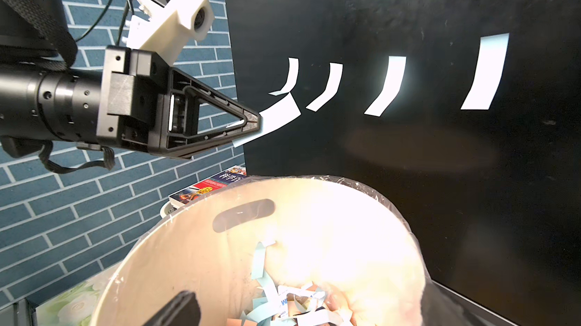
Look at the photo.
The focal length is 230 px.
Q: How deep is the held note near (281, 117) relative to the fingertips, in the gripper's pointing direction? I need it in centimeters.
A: 14.6 cm
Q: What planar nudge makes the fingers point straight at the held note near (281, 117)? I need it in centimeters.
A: left: 2.1 cm / up: 2.6 cm
